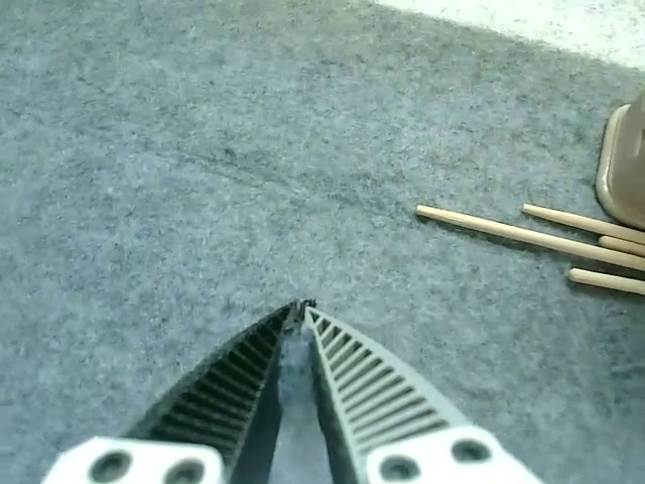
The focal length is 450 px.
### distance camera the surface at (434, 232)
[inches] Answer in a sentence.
Measured from the camera, the surface at (434, 232) is 8.2 inches away.

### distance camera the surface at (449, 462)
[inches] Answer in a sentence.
Measured from the camera, the surface at (449, 462) is 2.8 inches away.

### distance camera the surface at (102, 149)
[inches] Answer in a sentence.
Measured from the camera, the surface at (102, 149) is 9.3 inches away.

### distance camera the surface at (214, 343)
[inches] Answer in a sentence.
Measured from the camera, the surface at (214, 343) is 7.4 inches away.

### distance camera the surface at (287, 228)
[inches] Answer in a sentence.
Measured from the camera, the surface at (287, 228) is 8.3 inches away.

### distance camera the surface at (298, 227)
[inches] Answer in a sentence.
Measured from the camera, the surface at (298, 227) is 8.3 inches away.

